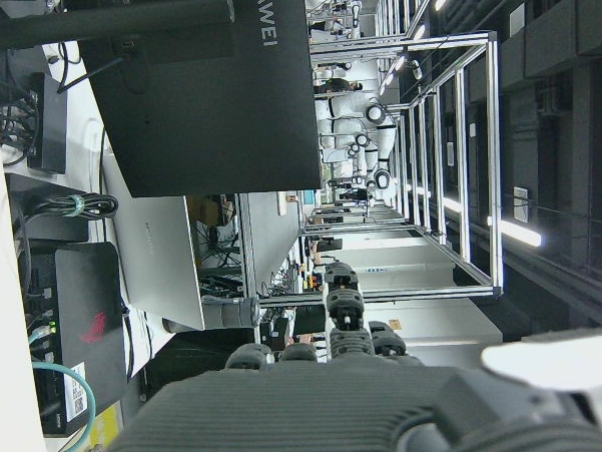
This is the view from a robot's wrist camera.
the black monitor at pixel (208,77) ↔ the surface at (233,11) distance - 3.9 inches.
the surface at (49,294) / the surface at (430,418) distance - 26.3 inches.
the surface at (25,8) to the surface at (310,422) dist - 29.4 inches.
the surface at (49,294) farther than the surface at (6,293) by - 5.1 inches.
lens-to-surface at (244,89) distance - 25.4 inches.
camera depth of the surface at (25,8) - 25.0 inches.
